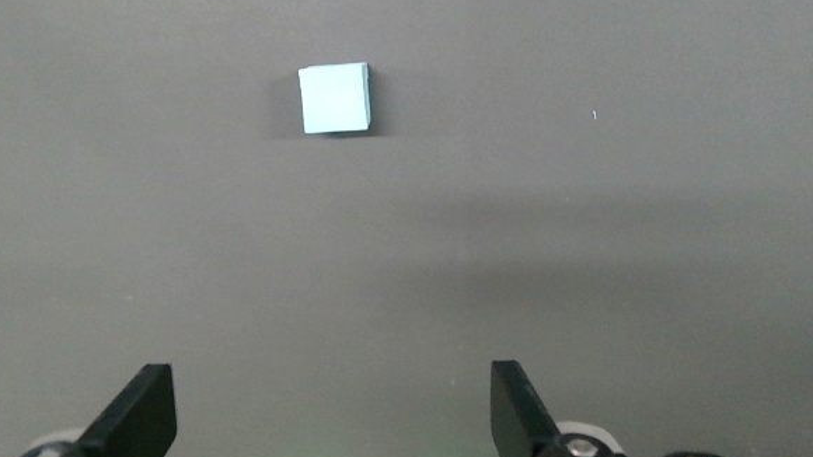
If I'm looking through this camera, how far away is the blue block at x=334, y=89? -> 50.5 cm, roughly.
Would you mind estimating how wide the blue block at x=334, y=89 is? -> About 6.2 cm.
